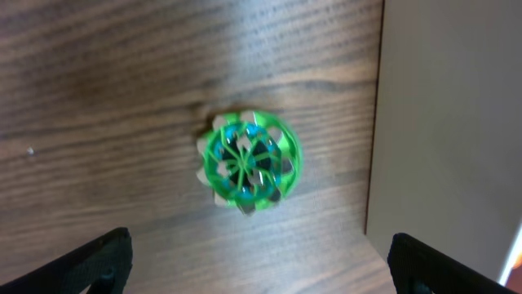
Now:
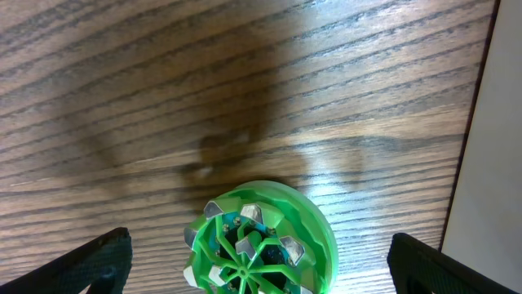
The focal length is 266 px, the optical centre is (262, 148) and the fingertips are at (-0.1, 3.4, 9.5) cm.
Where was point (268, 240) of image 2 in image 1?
[259, 137]
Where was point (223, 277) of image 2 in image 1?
[228, 168]
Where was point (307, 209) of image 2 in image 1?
[281, 121]
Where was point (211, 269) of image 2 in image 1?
[218, 166]
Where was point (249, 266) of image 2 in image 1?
[247, 157]
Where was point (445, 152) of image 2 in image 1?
[366, 92]
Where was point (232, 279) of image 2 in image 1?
[233, 173]
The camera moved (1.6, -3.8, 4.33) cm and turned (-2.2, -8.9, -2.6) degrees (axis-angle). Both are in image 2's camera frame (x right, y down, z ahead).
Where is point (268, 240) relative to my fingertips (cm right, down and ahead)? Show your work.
Match in image 1: (259, 137)
Lens distortion: small
Without the rotation = (259, 137) rotated by (2.2, 8.9, 2.6) degrees = (301, 127)
Parallax in y = 127 - 240 = -113 px
Pixels from centre = 127 - 148 = -21 px
Depth = (focal length * move down - pixels from centre * move ahead) / parallax = (266 * (-3.8) - (-21) * 4.33) / (-113) = (-1010.8 - (-90.93)) / (-113) = -919.87 / (-113) = 8.1 cm
Right of the camera = (x - centre x) * depth / focal length = (268 - 262) * 8.1 / 266 = 0.2 cm
Down from the camera = (y - centre y) * depth / focal length = (240 - 148) * 8.1 / 266 = 2.8 cm
From the fingertips = (right, down, depth) - fingertips = (0.2, 2.8, 8.1) - (-0.1, 3.4, 9.5) = (0.3, -0.6, -1.4) cm
Would closing now pinch that exact spot? maybe
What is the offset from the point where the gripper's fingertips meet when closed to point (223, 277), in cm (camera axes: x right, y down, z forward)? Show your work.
Match in image 1: (228, 168)
Lens distortion: small
Without the rotation = (228, 168) rotated by (2.2, 8.9, 2.6) degrees = (269, 157)
Parallax in y = 157 - 277 = -120 px
Pixels from centre = 157 - 148 = 9 px
Depth = (focal length * move down - pixels from centre * move ahead) / parallax = (266 * (-3.8) - 9 * 4.33) / (-120) = (-1010.8 - 38.97) / (-120) = -1049.77 / (-120) = 8.7 cm
Right of the camera = (x - centre x) * depth / focal length = (223 - 262) * 8.7 / 266 = -1.3 cm
Down from the camera = (y - centre y) * depth / focal length = (277 - 148) * 8.7 / 266 = 4.2 cm
From the fingertips = (right, down, depth) - fingertips = (-1.3, 4.2, 8.7) - (-0.1, 3.4, 9.5) = (-1.2, 0.8, -0.8) cm
Would closing now pinch that exact spot? yes
